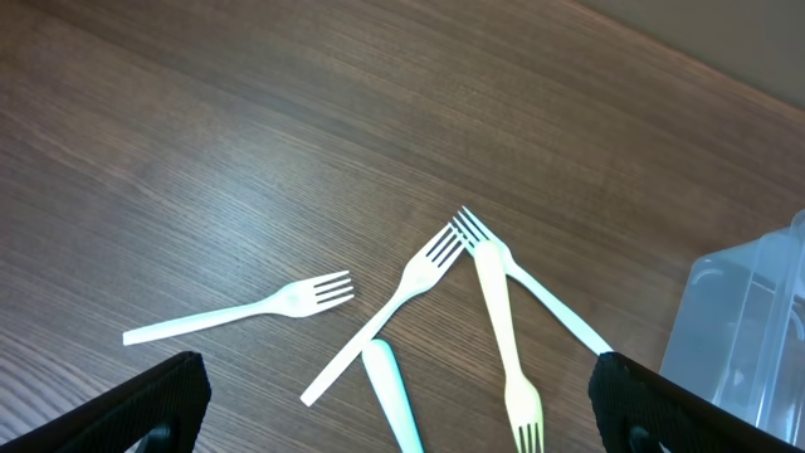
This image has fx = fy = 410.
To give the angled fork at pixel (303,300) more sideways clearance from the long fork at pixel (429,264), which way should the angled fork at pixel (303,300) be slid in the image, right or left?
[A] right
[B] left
B
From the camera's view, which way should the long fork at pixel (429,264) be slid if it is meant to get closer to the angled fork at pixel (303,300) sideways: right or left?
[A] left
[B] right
A
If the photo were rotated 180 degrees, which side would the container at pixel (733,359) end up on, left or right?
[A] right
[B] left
B
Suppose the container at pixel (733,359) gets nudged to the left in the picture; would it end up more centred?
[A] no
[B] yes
B
